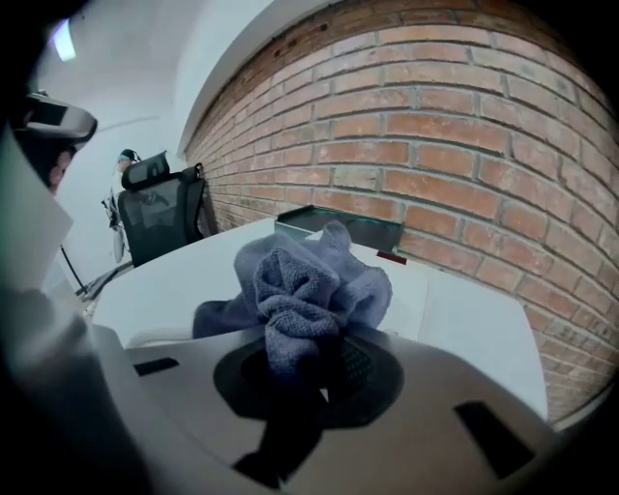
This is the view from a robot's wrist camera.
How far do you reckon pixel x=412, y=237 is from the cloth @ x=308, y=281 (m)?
0.289

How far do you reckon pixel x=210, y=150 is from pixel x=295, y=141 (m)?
0.935

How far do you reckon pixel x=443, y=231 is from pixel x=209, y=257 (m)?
0.524

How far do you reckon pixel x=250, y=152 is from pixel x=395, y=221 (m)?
0.606

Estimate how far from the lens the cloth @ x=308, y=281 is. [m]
0.085

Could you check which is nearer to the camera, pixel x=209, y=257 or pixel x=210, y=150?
pixel x=209, y=257

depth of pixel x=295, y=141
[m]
0.376

